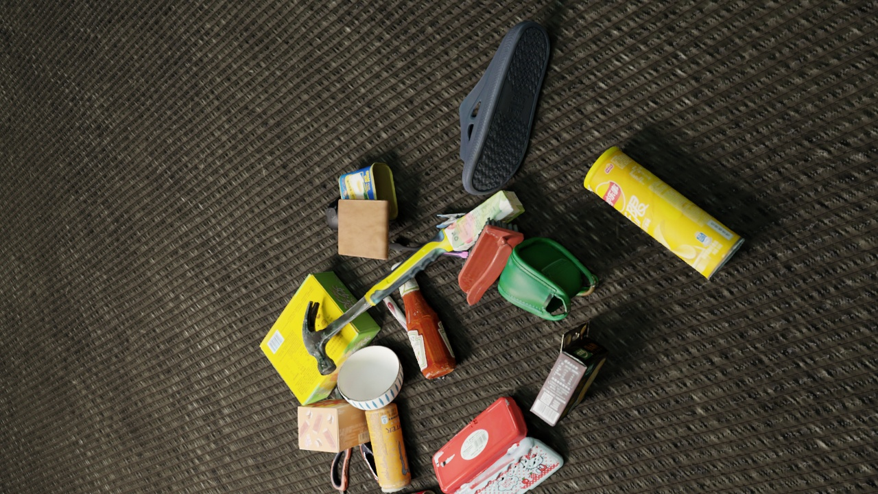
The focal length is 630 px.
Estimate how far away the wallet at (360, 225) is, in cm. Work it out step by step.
Edges: (363, 200), (363, 257)
Real size parallel to the image plane ≈ 10.0 cm
Size in pixels = 257 - 200 = 57 px
Distance = focal length × real size / size in pixels = 630 × 10.0 / 57 = 110.5 cm
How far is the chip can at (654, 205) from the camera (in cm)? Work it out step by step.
Edges: (594, 162), (727, 261)
Real size parallel to the image plane ≈ 22.6 cm
Size in pixels = √((727 - 594)² + (261 - 162)²) = 166 px
Distance = focal length × real size / size in pixels = 630 × 22.6 / 166 = 85.8 cm
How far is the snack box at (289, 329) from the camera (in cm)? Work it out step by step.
Edges: (352, 294), (284, 381)
Real size parallel to the image plane ≈ 21.1 cm
Size in pixels = √((352 - 284)² + (381 - 294)²) = 110 px
Distance = focal length × real size / size in pixels = 630 × 21.1 / 110 = 120.8 cm
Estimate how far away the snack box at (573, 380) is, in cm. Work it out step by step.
Edges: (589, 323), (536, 416)
Real size parallel to the image plane ≈ 15.4 cm
Size in pixels = √((589 - 536)² + (416 - 323)²) = 107 px
Distance = focal length × real size / size in pixels = 630 × 15.4 / 107 = 90.7 cm
